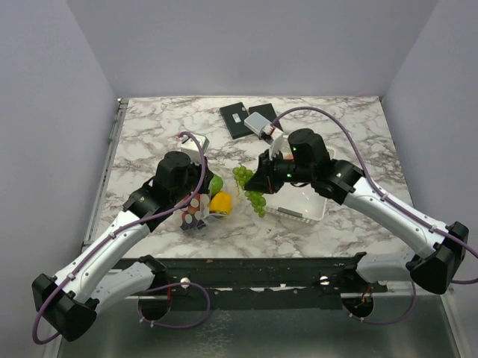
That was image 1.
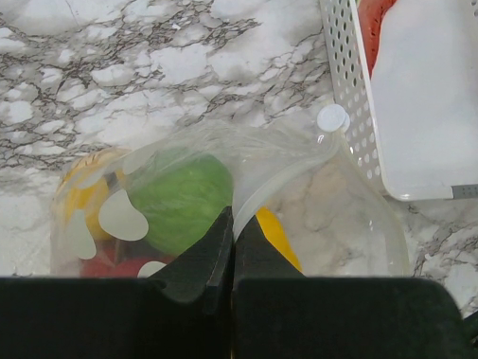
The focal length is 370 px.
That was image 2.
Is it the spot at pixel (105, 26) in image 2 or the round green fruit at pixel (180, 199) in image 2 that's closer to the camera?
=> round green fruit at pixel (180, 199) in image 2
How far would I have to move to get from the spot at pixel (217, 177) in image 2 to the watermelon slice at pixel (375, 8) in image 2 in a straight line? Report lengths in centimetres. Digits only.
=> 30.6
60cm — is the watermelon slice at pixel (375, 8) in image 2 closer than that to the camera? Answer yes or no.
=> yes
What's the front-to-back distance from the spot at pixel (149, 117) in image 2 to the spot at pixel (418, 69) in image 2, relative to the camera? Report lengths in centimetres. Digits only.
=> 5.6
